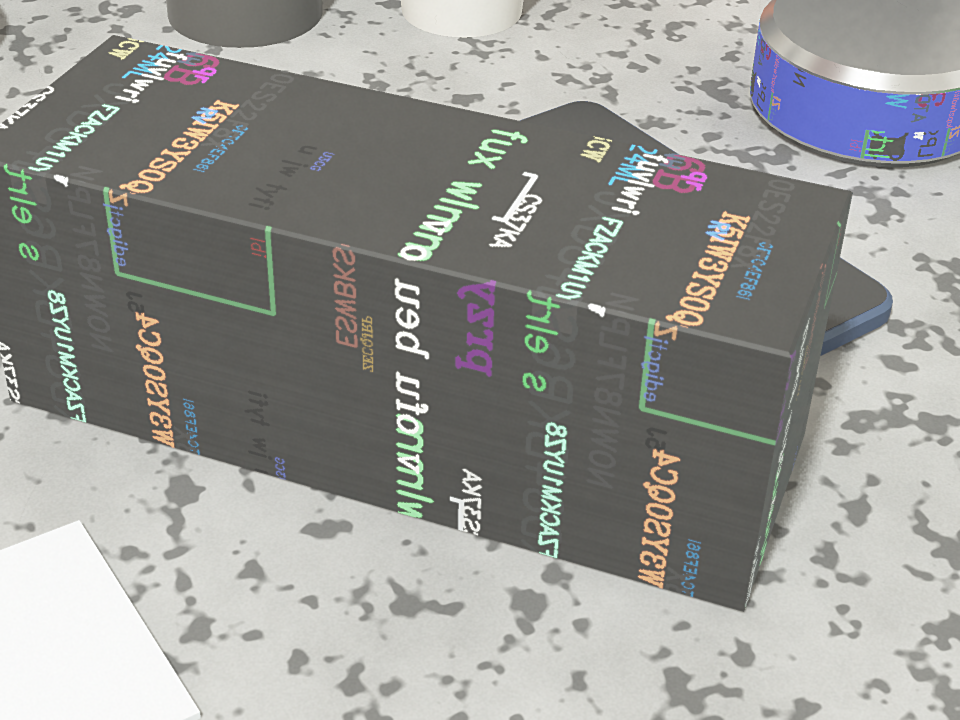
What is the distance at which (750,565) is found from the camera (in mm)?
366

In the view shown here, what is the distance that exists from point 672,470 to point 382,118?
0.12 meters

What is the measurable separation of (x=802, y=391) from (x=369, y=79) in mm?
255

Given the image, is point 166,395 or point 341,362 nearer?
point 341,362

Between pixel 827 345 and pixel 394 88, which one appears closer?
pixel 827 345

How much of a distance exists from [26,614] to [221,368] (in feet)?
0.24

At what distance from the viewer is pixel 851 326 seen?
0.46 m

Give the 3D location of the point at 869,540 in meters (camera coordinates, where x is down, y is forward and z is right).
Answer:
(0.045, 0.396, 0.097)

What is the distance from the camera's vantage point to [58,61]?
583 mm

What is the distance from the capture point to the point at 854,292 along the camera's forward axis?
0.47 metres

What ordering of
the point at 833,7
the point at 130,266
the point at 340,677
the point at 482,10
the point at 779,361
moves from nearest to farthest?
the point at 779,361, the point at 340,677, the point at 130,266, the point at 833,7, the point at 482,10

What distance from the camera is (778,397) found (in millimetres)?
335

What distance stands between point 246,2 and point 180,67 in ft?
0.57

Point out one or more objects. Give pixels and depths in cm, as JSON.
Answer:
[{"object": "box", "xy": [420, 306], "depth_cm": 35.6}]

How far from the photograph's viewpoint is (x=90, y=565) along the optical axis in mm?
380

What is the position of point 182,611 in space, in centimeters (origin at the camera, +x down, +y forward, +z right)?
(5.9, 37.2, -7.0)

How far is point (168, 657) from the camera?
361 mm

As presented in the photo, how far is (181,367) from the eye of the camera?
397 millimetres
